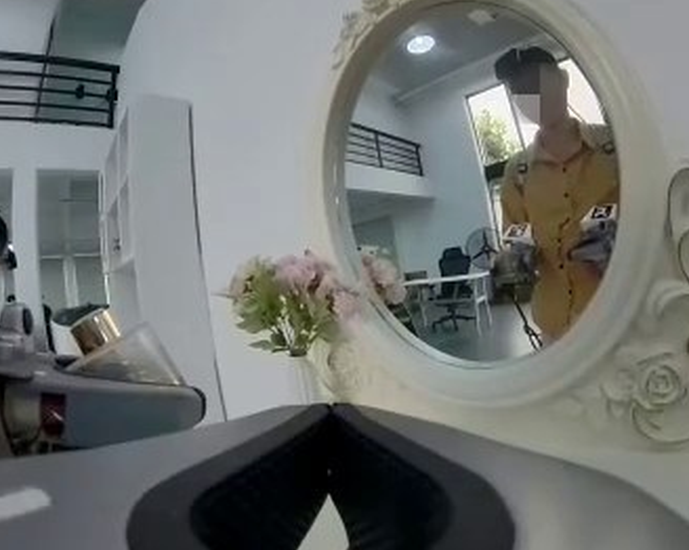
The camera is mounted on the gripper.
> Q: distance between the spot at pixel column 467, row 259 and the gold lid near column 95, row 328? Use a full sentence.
The 3D distance between the spot at pixel column 467, row 259 and the gold lid near column 95, row 328 comes to 45 centimeters.
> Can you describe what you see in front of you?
Beyond the dark gripper jaws at the bottom, I see a bunch of pink flowers with green leaves, a tipped clear container with a gold-coloured top on the left, and an ornate cream-framed mirror showing a person in a mustard-coloured shirt and a dark cap.
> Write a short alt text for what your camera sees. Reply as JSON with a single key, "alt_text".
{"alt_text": "A wrist-camera view of a white room with pink flowers beside an ornate mirror reflecting a person holding handheld devices"}
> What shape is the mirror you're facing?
Oval
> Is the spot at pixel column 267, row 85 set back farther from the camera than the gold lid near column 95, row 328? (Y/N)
Y
